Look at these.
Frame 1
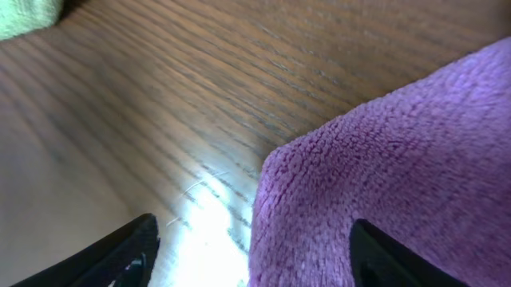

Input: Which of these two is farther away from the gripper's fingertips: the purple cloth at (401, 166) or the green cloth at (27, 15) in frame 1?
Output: green cloth
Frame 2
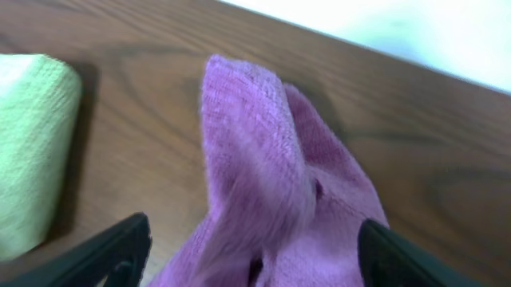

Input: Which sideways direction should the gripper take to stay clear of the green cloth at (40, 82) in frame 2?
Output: right
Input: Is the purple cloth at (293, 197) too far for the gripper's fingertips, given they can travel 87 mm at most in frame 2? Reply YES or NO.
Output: NO.
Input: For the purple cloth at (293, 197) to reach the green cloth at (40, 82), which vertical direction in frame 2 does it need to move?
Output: up
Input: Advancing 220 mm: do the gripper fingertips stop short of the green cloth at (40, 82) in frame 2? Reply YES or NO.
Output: NO.
